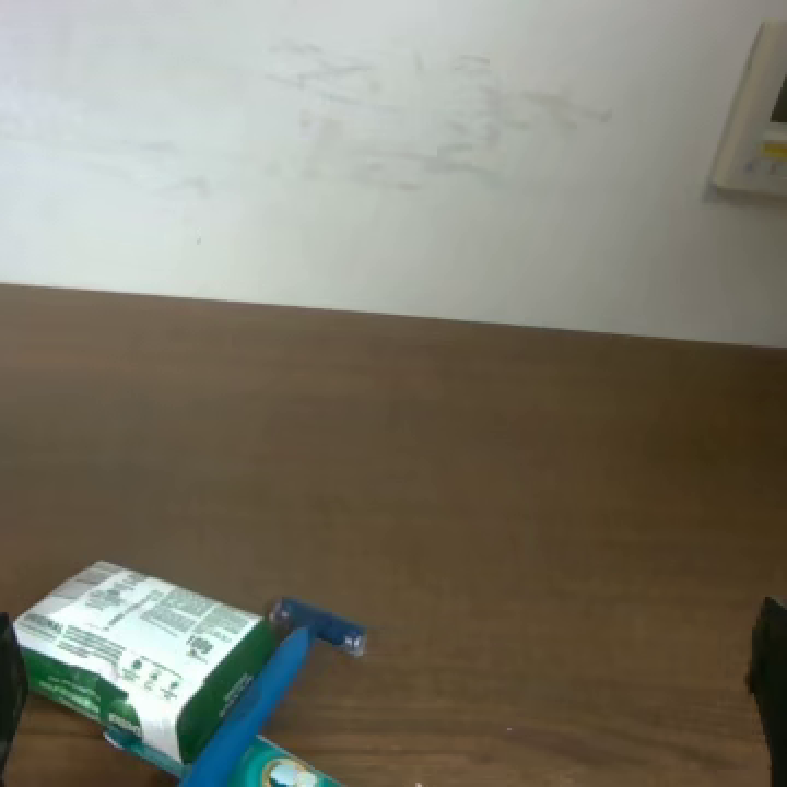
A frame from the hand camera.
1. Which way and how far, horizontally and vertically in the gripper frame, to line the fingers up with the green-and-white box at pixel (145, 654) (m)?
0.076 m left / 0.116 m down.
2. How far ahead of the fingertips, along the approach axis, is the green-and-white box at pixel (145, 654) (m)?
Approximately 0.115 m.
